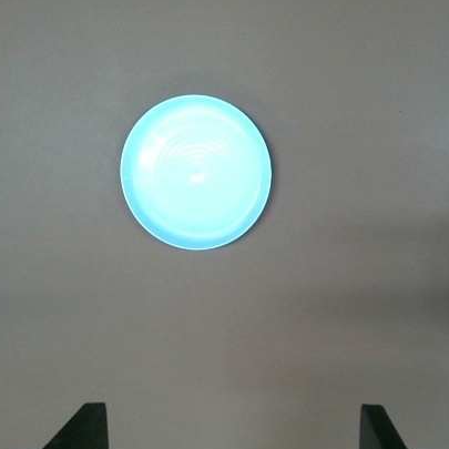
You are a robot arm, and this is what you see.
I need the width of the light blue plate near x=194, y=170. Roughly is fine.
The light blue plate near x=194, y=170 is roughly 18 centimeters across.

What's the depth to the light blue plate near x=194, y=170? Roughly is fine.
The depth of the light blue plate near x=194, y=170 is 53 centimeters.

